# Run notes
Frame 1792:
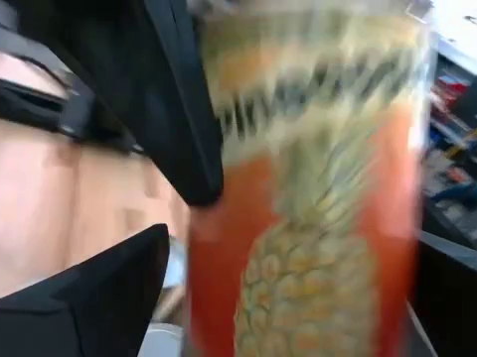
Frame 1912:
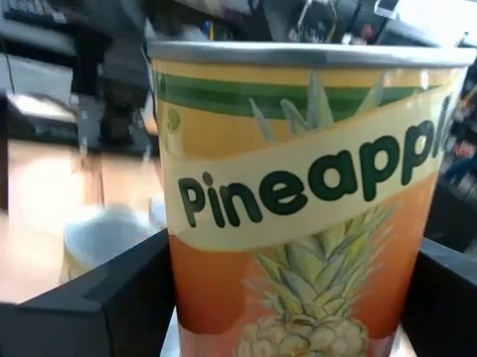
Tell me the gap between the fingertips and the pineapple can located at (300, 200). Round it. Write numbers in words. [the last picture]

Five centimetres

